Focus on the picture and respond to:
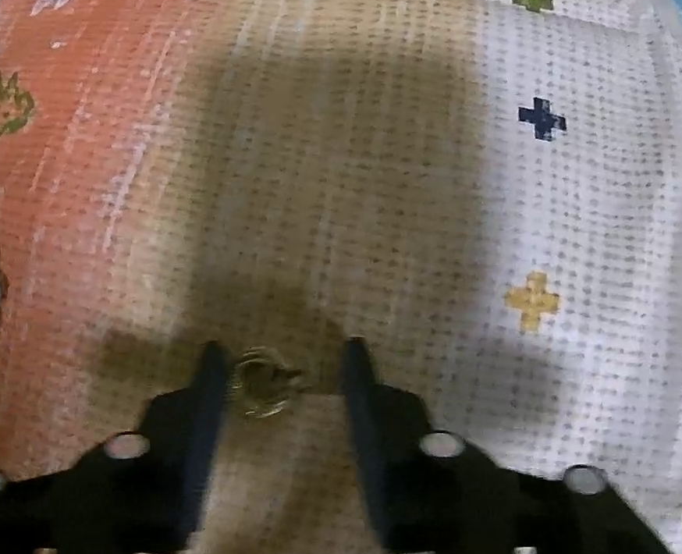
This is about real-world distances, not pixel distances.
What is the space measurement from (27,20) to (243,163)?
129 mm

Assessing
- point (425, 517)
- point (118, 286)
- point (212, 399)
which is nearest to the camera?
point (425, 517)

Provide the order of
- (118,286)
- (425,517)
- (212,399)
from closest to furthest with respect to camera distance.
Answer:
(425,517) < (212,399) < (118,286)

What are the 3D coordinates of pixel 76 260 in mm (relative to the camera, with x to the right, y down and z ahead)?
(-77, -4, 126)

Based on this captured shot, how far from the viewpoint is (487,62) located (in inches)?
5.64

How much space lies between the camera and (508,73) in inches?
5.58

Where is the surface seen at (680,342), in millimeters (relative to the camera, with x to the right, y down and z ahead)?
(104, 22, 119)

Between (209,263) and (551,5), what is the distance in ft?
0.512

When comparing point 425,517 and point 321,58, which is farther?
point 321,58

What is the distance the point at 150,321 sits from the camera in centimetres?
12.3

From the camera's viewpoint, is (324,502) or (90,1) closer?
(324,502)

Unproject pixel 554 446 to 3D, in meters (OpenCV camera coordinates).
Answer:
(0.058, 0.046, 0.115)

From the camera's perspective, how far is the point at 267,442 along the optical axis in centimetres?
11.6

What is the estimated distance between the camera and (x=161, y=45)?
145 millimetres

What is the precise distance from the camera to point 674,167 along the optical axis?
13.1 cm

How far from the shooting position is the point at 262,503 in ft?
0.368

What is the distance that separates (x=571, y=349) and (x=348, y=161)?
0.272ft

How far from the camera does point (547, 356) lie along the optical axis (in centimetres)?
12.2

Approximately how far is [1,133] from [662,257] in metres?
0.227

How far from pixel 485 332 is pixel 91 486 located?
0.100 metres

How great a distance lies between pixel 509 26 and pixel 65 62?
0.164 m

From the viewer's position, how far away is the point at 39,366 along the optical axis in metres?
0.118
